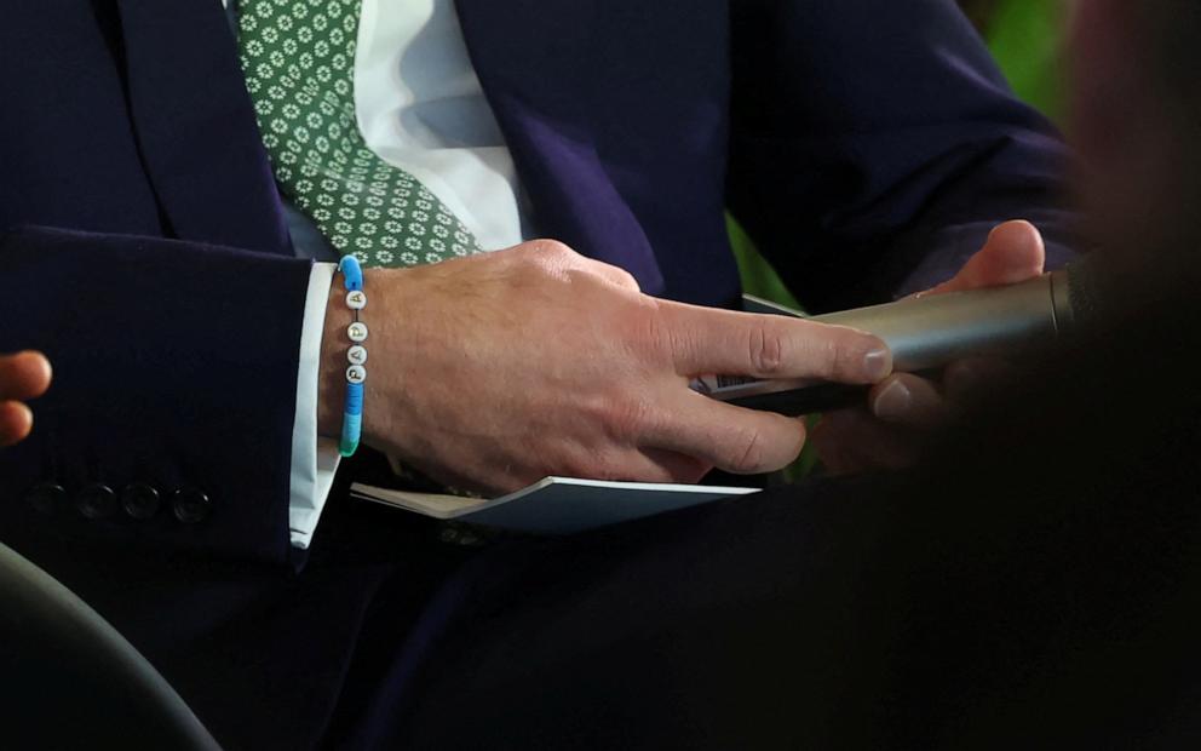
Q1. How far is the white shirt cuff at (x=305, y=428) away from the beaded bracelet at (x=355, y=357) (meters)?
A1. 0.031 meters.

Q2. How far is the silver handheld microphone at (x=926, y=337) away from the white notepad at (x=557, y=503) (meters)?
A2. 0.146 meters.

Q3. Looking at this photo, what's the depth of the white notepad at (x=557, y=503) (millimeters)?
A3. 663 millimeters.

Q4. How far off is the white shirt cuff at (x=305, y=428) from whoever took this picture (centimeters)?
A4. 68.9 centimeters.

